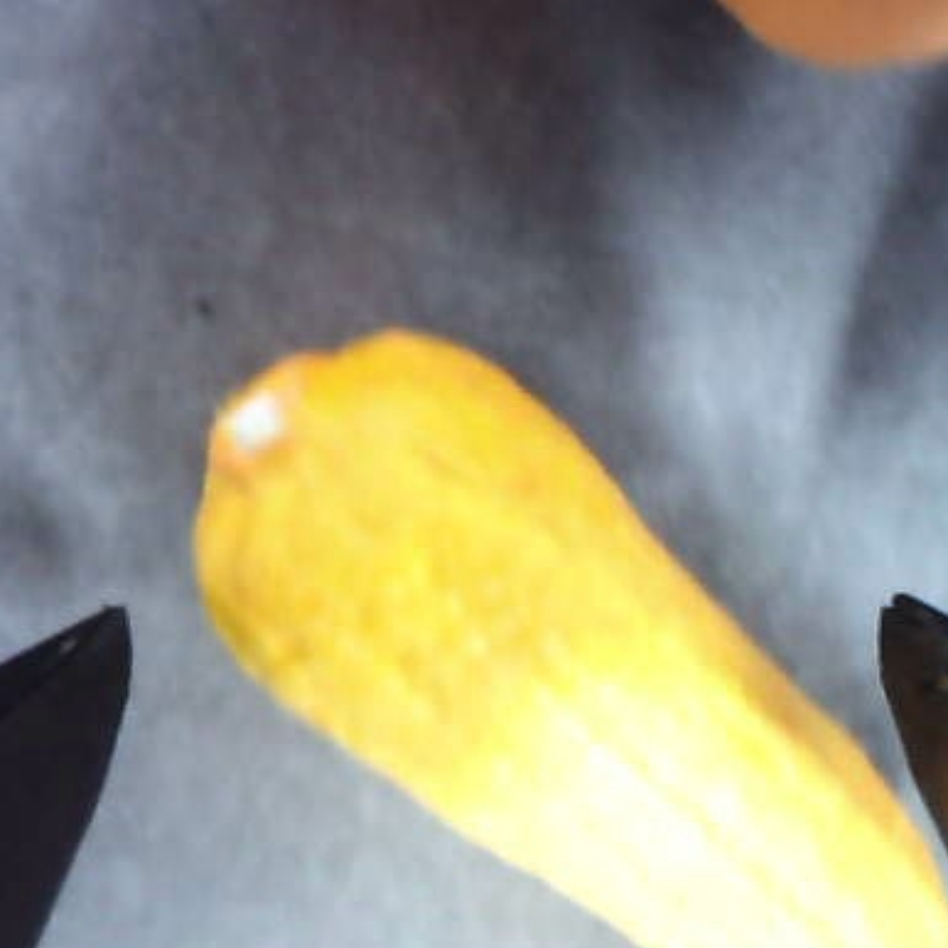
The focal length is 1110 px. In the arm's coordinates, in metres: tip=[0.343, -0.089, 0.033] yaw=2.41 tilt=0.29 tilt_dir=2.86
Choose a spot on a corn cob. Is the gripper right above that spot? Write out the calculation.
Corn cob: pixel (541, 730)
Going straight down, the gripper lands at: (509, 637)
Gap right in the picture ≈ -0.001 m
Gap up in the picture ≈ -0.001 m
Picture right, in the arm's axes = (cos(yaw), sin(yaw)) = (cos(2.41), sin(2.41)) = (-0.744, 0.668)
Picture up, in the arm's axes = (-sin(yaw), cos(yaw)) = (-0.668, -0.744)
Move = gap right · picture right + gap up · picture up = -0.001 · (-0.744, 0.668) + (-0.001) · (-0.668, -0.744) = (0.001, 0.000) m
New position = tip + move = (0.343, -0.089) + (0.001, 0.000) = (0.344, -0.089) m
Distance to move = √(0.001² + 0.000²) = 0.001 m
Lined up (within 0.02 m)? 0.001 < 0.02, so yes
